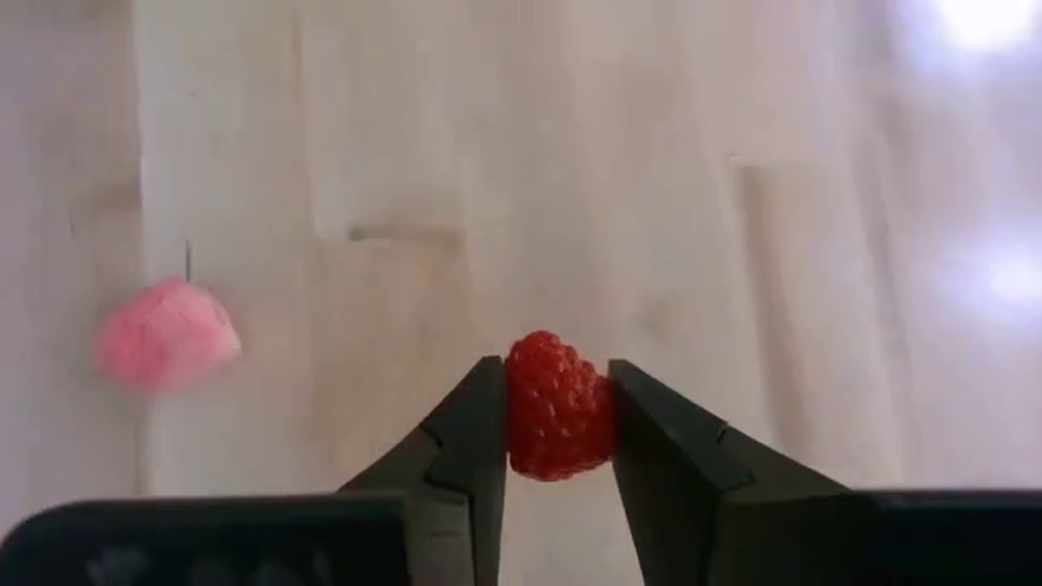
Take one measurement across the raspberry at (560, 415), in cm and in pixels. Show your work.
True size: about 2.6 cm
Opposite edges: (557, 336), (563, 478)
Apparent size = sqrt((563 - 557)^2 + (478 - 336)^2) = 142 px
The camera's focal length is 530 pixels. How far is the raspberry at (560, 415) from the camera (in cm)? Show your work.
Depth = focal length * true size / apparent size = 530 * 2.6 / 142 = 9.7 cm
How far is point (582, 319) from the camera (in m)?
0.153
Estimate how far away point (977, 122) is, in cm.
17.3
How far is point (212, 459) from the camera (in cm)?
14.0
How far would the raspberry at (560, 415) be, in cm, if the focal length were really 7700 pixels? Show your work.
Depth = focal length * true size / apparent size = 7700 * 2.6 / 142 = 141.0 cm
